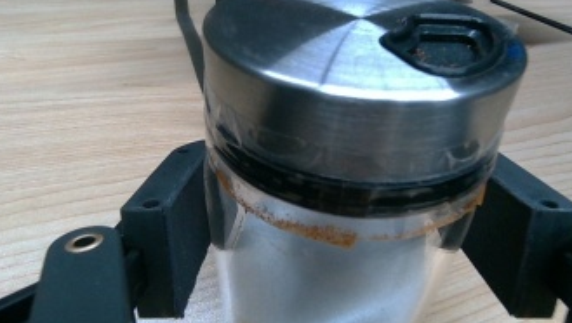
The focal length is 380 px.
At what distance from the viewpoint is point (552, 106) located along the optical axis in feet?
0.777

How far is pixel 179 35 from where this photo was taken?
306mm

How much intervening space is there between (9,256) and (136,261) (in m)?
0.108

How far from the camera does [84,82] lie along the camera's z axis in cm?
23.7

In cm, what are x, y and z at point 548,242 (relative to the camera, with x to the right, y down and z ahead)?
(4.9, 1.5, 6.9)

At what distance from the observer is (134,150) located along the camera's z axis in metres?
0.192

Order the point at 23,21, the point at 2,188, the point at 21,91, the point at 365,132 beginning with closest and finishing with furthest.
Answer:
the point at 365,132 → the point at 2,188 → the point at 21,91 → the point at 23,21

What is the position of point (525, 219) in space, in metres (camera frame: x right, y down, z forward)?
(0.045, 0.011, 0.070)

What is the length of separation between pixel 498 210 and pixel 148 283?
7.2cm

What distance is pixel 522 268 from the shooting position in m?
0.071

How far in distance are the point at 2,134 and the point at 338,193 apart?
0.208 metres

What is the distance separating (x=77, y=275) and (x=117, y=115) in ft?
0.572

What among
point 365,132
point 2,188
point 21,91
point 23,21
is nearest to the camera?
point 365,132

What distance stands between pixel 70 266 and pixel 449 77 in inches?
2.50

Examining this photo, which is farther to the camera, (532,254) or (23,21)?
(23,21)

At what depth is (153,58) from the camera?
0.270m

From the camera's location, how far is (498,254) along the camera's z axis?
0.078 meters

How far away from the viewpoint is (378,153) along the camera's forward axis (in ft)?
0.178

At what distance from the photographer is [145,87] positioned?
0.238 meters

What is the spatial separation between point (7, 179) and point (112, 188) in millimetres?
48

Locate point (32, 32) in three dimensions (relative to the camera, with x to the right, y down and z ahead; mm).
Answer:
(-198, -101, 291)

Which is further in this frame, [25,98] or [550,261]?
[25,98]

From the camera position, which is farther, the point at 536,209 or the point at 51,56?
the point at 51,56
